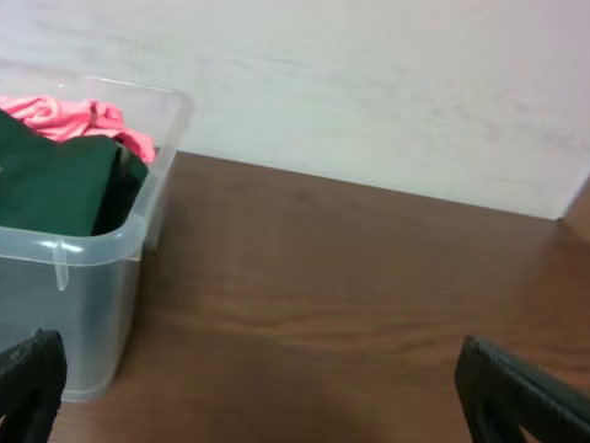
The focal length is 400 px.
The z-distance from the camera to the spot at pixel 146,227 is 19 centimetres.
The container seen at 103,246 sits 17 centimetres from the camera.
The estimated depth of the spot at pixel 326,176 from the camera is 64 centimetres.
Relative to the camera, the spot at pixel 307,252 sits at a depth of 44 centimetres.
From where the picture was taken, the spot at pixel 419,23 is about 54 centimetres away.
